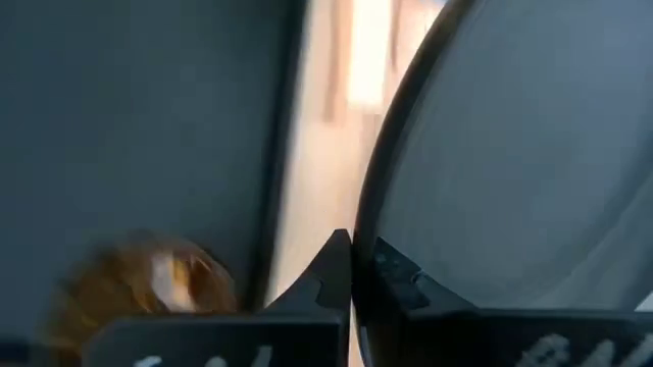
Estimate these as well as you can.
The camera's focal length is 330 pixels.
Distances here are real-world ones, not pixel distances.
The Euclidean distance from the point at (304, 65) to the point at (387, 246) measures 0.27 m.
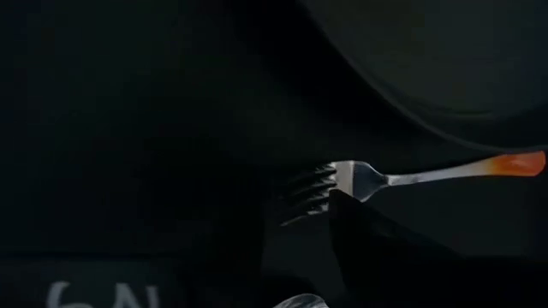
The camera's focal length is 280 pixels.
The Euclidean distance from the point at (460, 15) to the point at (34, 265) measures 0.21 m.
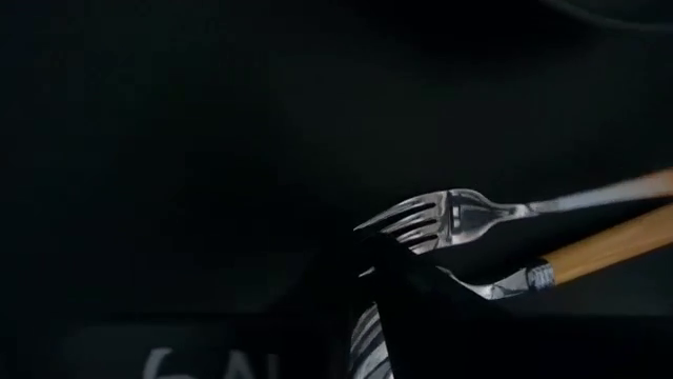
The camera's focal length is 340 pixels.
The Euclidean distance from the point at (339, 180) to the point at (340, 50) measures 0.04 m.
